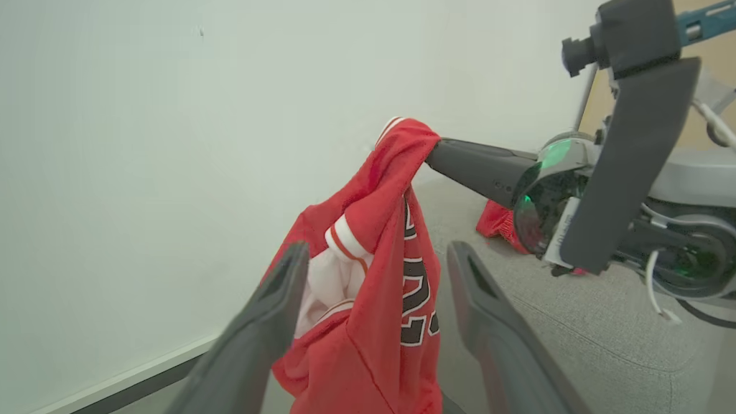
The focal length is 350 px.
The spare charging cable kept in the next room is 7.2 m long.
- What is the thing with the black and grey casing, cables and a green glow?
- It's a robot arm with a gripper on its end.
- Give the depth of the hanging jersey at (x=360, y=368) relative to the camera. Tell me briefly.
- The camera is 21.0 cm from the hanging jersey at (x=360, y=368).
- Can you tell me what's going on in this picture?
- A robot arm is holding up a red garment with white trim and black numbering in front of a pale wall, with the blurry fingers of another gripper in the foreground.
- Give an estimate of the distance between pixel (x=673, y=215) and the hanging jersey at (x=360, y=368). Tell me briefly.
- approx 18.8 cm
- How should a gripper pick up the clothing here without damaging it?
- Pinch a thick fold of the fabric gently and lift slowly so it doesn't snag or stretch.
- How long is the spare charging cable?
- The spare charging cable is 7.2 m long.
